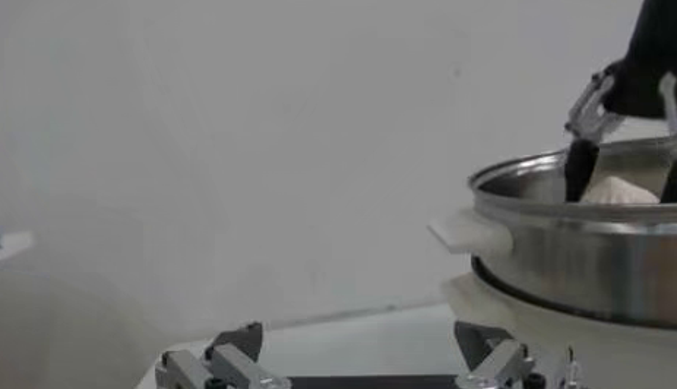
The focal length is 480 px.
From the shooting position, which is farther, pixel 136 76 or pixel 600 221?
pixel 136 76

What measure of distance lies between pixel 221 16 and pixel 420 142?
1.041 ft

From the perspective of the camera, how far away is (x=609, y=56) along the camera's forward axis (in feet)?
2.148

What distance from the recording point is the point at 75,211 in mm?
692

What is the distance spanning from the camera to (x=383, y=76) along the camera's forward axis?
66.2 centimetres

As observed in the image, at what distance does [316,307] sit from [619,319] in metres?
0.489

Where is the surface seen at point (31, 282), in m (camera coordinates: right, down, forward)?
(-0.462, 0.133, 0.708)

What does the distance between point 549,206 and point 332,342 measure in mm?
410

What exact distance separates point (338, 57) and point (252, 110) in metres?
0.138

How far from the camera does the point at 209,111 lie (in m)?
0.670

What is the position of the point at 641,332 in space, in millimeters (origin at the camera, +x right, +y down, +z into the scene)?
(174, 79, 272)

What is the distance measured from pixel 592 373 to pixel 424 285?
16.18 inches

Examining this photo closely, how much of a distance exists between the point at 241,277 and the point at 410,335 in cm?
26.0

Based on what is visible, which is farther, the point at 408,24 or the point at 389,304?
the point at 389,304

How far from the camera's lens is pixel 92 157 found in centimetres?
68.0

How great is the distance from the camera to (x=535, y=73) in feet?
2.163

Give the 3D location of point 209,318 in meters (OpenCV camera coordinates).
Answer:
(-0.195, 0.187, 0.718)

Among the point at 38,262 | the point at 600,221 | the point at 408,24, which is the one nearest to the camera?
the point at 600,221

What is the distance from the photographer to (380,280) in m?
0.710

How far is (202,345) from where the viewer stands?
0.687 metres

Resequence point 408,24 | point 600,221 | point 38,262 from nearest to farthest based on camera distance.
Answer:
point 600,221 < point 408,24 < point 38,262

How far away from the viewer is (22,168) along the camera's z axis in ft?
2.235

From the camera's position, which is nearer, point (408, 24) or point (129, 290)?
point (408, 24)
